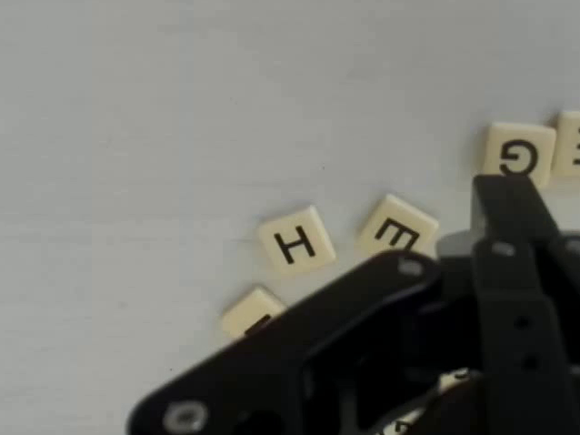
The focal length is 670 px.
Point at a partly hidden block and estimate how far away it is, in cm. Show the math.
Position in the image: (401, 227)
Opposite edges: (365, 223), (437, 227)
Apparent size = sqrt((437 - 365)^2 + (227 - 223)^2) = 72 px
Physical size ≈ 2.1 cm
Depth = focal length * physical size / apparent size = 670 * 2.1 / 72 = 19.5 cm
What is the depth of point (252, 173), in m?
0.19
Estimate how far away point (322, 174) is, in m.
0.19
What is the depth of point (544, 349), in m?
0.09
